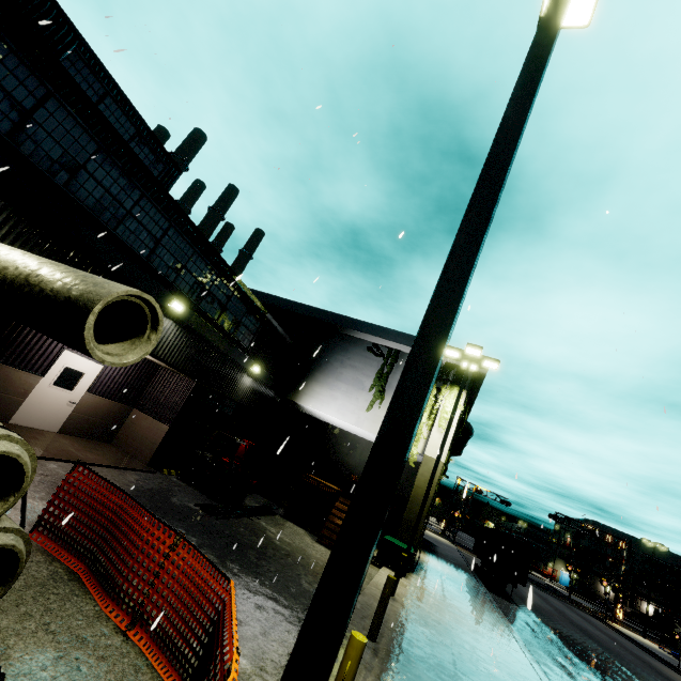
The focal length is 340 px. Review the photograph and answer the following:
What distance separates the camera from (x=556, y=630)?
63.5 feet

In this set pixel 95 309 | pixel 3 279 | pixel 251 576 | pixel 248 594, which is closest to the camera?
pixel 95 309

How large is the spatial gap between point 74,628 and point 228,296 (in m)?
11.2

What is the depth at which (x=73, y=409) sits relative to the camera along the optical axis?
11544 millimetres

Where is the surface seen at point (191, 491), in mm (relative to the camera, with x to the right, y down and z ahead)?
(-5314, 5412, 12247)

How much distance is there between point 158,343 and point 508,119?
1160 cm

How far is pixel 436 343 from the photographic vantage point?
79.0 inches

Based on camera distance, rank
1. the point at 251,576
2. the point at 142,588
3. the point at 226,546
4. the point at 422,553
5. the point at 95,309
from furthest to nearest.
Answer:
the point at 422,553 → the point at 226,546 → the point at 251,576 → the point at 142,588 → the point at 95,309

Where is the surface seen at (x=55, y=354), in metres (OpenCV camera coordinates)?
(-8.79, 0.44, 10.56)

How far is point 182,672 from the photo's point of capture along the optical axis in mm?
3882

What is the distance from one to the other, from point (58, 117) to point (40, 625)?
9.41 meters

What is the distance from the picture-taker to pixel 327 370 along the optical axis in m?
20.4

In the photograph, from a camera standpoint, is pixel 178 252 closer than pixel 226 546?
No

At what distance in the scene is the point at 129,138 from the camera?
464 inches

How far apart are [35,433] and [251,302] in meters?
8.43

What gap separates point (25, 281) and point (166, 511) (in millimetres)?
7015

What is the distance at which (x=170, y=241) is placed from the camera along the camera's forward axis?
35.8 ft

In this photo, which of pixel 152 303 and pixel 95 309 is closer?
pixel 95 309

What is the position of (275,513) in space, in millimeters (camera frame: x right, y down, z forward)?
(-2702, 7215, 14205)

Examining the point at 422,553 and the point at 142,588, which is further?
the point at 422,553

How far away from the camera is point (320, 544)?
13207 mm

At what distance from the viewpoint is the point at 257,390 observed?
17580 mm

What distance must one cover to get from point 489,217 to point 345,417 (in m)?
17.4
